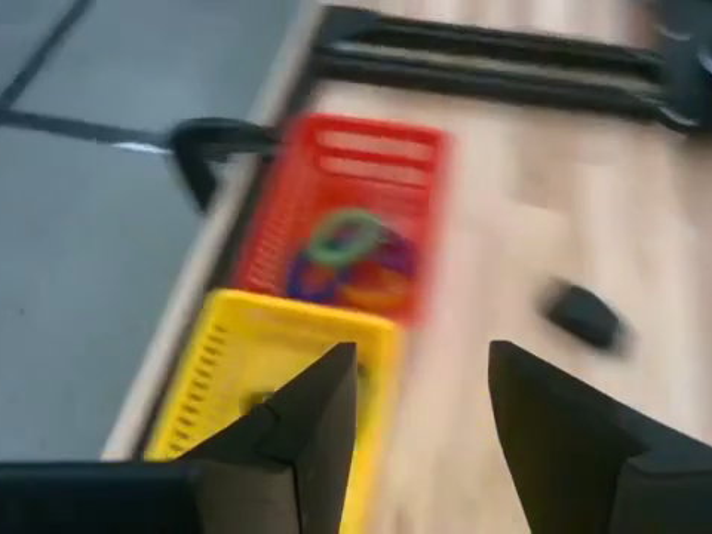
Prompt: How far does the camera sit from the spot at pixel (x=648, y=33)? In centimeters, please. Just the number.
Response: 44.5

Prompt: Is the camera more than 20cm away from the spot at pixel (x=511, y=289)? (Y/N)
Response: Y

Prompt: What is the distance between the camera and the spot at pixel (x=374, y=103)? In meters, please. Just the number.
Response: 0.437

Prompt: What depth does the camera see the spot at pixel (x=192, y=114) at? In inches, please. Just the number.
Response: 59.1

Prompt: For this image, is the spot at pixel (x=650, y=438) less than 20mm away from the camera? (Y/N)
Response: N

